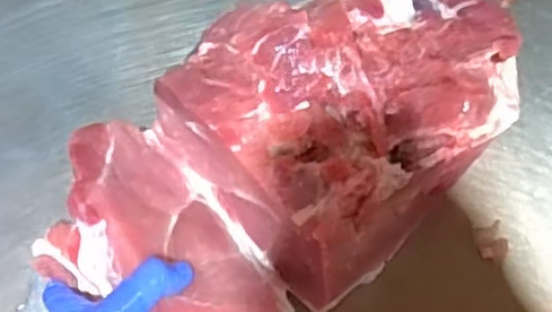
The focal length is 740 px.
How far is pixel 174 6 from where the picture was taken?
0.651 m

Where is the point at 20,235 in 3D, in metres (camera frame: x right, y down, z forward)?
(-0.196, 0.061, 0.580)

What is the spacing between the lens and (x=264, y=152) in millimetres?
500

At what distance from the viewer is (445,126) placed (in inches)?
20.47

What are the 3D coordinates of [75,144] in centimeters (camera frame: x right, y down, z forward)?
(-14.4, -0.8, 53.8)

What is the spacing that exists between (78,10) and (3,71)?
83mm

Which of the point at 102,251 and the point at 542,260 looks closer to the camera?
the point at 102,251

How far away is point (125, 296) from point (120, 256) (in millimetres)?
42

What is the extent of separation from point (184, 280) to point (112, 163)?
0.112 meters

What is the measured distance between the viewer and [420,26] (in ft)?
1.611

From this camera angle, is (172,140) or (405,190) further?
(172,140)

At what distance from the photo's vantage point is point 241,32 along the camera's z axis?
515mm

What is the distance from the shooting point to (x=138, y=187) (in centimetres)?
52.1

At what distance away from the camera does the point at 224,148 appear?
0.498 metres

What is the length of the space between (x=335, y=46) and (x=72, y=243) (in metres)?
0.221

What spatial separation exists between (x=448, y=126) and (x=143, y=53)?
27.0 cm

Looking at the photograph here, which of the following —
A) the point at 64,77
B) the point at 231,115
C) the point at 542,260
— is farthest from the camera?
the point at 64,77

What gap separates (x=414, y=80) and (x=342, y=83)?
50mm

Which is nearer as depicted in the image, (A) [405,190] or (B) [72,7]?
(A) [405,190]

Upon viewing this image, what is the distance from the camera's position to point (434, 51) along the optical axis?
49.8 cm

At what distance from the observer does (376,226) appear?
506mm

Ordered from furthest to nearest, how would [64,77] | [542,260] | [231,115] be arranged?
[64,77] > [542,260] > [231,115]

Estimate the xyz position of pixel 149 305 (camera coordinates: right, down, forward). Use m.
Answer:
(-0.076, 0.090, 0.450)
